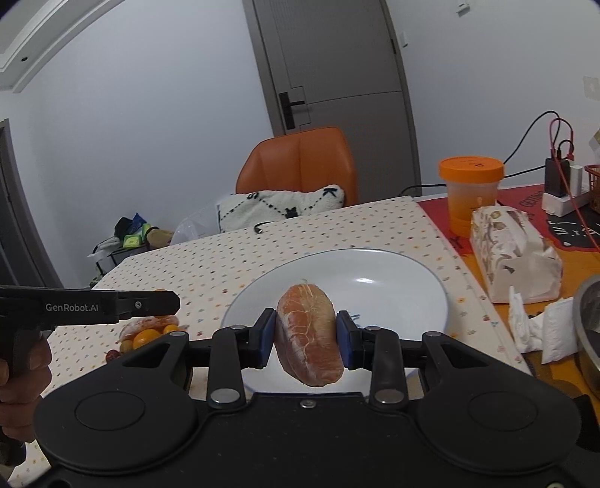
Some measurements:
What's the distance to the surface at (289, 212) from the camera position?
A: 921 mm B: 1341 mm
A
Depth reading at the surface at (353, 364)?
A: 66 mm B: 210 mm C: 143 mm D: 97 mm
D
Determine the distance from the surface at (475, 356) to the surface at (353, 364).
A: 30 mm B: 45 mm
B
